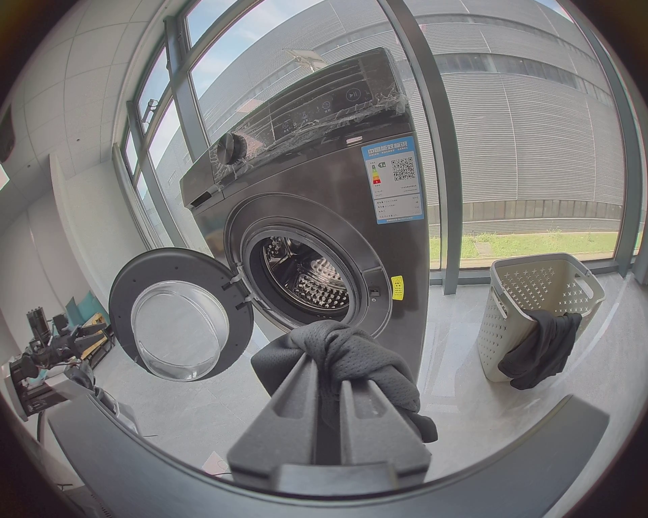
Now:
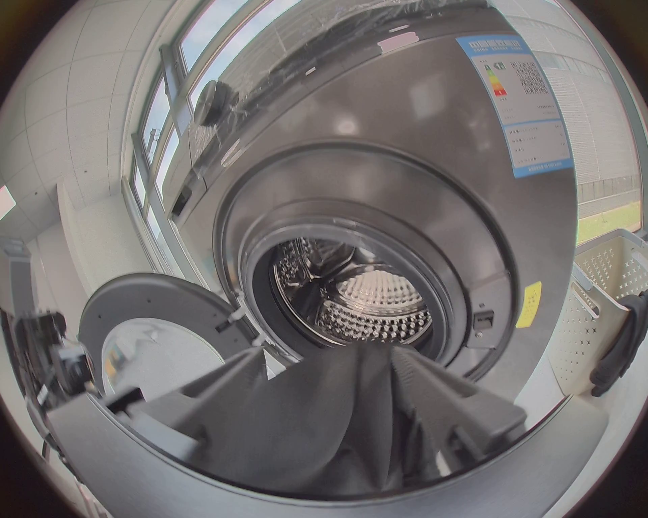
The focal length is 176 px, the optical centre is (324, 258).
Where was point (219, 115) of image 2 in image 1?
[235, 160]
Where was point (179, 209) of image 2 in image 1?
[198, 203]
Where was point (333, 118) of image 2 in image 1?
[297, 185]
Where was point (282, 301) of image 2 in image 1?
[267, 271]
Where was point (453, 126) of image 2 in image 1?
[350, 198]
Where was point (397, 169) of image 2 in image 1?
[325, 214]
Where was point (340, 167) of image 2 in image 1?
[300, 207]
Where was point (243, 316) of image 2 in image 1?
[240, 279]
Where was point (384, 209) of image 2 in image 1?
[320, 230]
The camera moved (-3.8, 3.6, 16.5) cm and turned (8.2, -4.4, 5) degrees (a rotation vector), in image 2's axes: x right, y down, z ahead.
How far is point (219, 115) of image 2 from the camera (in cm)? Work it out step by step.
In image 1: (235, 160)
Lens distortion: too large to triangulate
Depth ≈ 14.3 cm
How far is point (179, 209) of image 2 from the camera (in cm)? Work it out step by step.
In image 1: (198, 203)
Lens distortion: too large to triangulate
Depth ≈ 27.9 cm
